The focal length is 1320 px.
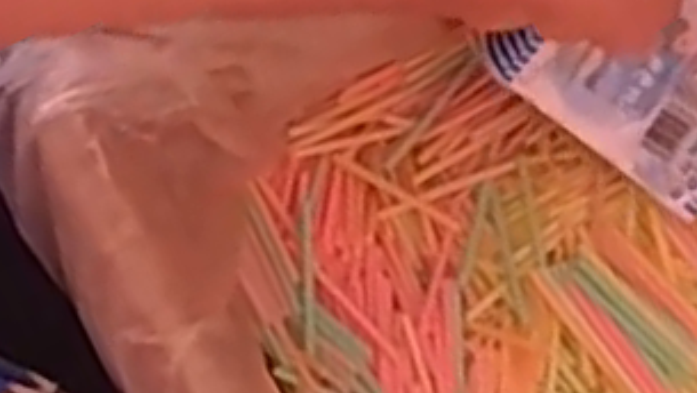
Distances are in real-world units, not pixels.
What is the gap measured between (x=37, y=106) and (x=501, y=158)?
0.215 metres

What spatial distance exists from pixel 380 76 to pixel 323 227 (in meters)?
0.068

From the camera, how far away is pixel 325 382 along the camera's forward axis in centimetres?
50.0

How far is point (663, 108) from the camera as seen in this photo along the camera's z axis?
1.556 ft

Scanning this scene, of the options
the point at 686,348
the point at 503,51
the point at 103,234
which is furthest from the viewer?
the point at 686,348

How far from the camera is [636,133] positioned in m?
0.474

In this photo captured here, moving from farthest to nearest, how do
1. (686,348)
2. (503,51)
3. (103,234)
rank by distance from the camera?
1. (686,348)
2. (503,51)
3. (103,234)

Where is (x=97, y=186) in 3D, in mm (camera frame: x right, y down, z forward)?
(-69, -3, 368)

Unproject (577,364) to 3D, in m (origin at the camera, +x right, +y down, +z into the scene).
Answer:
(0.088, 0.064, 0.507)

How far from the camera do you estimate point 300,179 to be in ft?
1.724

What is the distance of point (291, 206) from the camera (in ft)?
1.714

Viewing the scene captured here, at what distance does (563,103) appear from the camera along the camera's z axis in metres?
0.464

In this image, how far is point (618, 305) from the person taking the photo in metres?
0.508

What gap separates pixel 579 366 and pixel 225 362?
7.51 inches

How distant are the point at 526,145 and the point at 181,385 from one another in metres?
0.223

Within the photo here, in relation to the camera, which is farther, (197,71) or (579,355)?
(579,355)

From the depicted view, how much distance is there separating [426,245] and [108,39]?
0.625ft

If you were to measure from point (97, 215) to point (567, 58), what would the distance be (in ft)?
0.593

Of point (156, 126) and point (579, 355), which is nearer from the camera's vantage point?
point (156, 126)

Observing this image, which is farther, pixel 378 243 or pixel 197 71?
pixel 378 243

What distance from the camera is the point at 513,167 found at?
52.7 cm

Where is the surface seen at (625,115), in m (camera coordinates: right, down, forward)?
(0.100, -0.029, 0.471)

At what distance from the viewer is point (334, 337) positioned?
50.7cm
